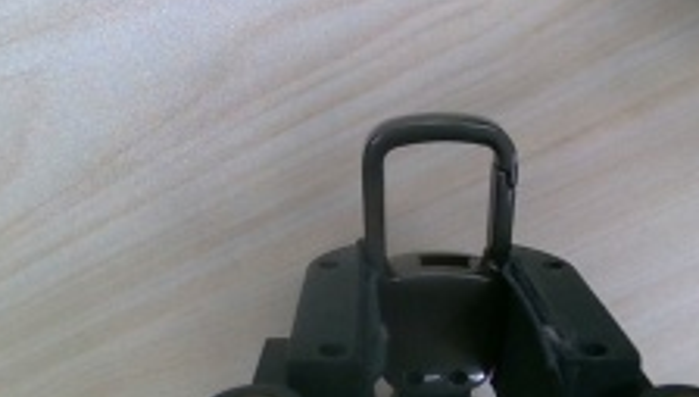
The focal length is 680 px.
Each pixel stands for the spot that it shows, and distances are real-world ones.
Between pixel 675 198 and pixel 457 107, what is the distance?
6.3 centimetres

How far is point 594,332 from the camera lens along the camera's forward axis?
79mm

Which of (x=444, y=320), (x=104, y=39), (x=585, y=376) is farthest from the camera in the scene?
(x=104, y=39)

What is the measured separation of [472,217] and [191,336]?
0.08m

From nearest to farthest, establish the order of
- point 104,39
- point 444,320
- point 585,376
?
point 585,376
point 444,320
point 104,39

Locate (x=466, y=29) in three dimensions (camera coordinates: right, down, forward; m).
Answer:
(0.027, -0.038, 0.158)

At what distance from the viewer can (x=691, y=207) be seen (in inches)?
6.79

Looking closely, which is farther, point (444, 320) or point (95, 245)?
point (95, 245)

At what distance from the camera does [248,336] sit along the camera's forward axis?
168mm

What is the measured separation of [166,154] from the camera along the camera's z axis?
15.8cm

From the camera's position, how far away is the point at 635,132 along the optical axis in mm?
167

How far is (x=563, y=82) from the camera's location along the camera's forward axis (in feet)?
0.53

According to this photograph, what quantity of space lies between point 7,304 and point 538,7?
0.14 meters

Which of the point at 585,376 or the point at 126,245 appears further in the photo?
the point at 126,245

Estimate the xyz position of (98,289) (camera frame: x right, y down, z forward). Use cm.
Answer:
(-6.0, 2.2, 16.2)

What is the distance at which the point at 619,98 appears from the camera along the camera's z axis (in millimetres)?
165

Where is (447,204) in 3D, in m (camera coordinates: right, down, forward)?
(0.024, 0.002, 0.166)

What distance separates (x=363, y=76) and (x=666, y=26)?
0.07m

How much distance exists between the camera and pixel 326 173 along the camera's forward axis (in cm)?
16.2

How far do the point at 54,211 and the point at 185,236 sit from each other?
3.0 centimetres

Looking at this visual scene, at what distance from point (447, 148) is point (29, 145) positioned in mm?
95

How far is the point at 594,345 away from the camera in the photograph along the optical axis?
7.7 centimetres

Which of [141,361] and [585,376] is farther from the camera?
[141,361]
